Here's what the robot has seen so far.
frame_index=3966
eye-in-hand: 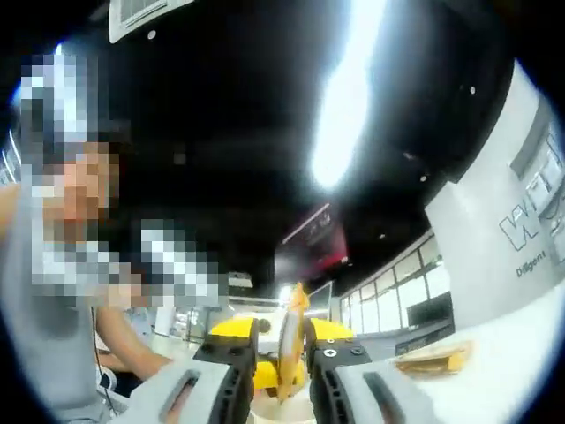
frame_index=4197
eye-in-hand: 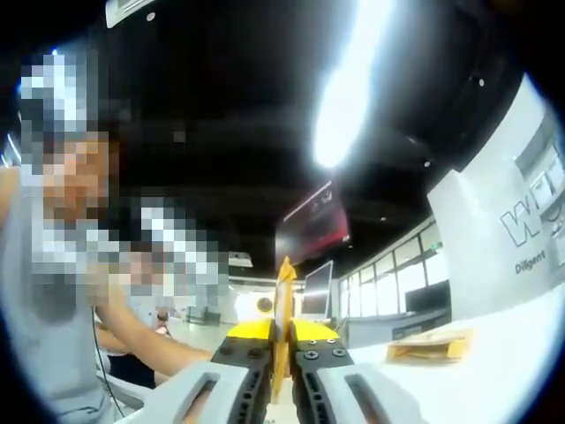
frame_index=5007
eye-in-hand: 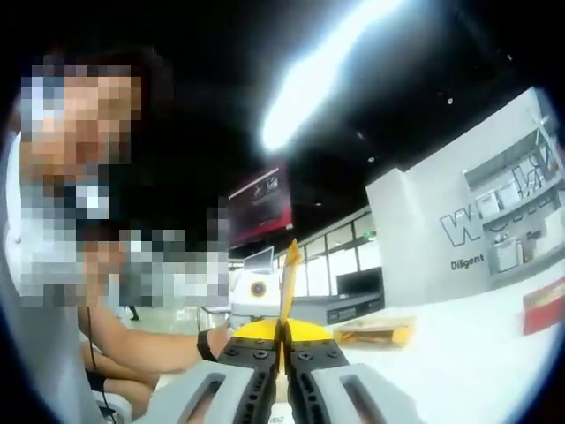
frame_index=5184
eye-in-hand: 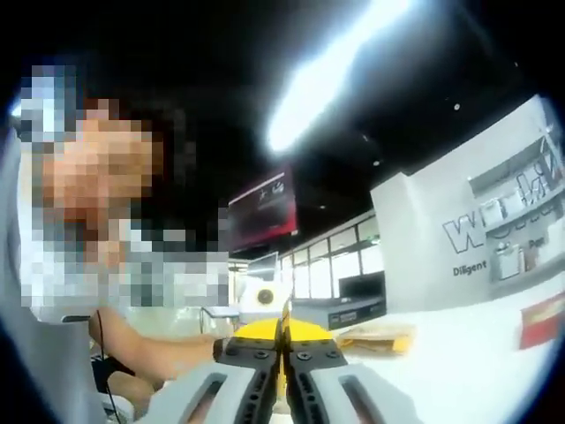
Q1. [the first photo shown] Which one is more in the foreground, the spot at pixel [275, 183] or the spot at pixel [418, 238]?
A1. the spot at pixel [275, 183]

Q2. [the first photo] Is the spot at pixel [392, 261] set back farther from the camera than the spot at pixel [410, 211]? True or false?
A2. true

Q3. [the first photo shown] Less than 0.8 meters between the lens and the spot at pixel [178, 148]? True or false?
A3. false

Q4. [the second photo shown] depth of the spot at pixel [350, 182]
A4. roughly 2.49 meters

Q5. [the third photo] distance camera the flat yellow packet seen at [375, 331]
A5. roughly 0.41 meters

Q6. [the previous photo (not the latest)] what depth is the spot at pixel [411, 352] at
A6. roughly 0.28 meters

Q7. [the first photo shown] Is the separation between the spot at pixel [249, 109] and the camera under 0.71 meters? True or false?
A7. false

